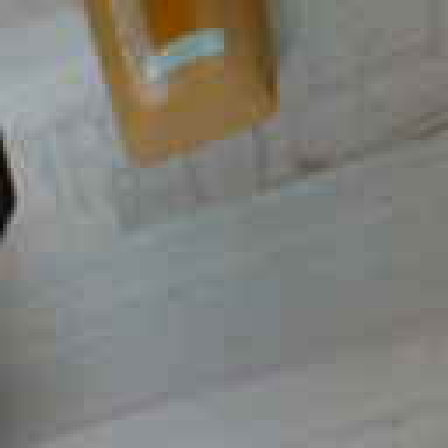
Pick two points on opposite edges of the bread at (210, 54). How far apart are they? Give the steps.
Physical span: about 4.2 cm
Edges: (106, 85), (267, 38)
Apparent span = sqrt((267 - 106)^2 + (85 - 38)^2) = 168 px
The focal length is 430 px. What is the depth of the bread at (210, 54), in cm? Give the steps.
Distance = focal length * physical span / apparent span = 430 * 4.2 / 168 = 10.8 cm
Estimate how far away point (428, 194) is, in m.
0.15
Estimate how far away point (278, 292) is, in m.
0.17
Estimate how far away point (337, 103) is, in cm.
13.7
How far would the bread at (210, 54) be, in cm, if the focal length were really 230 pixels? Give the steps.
Distance = focal length * physical span / apparent span = 230 * 4.2 / 168 = 5.8 cm
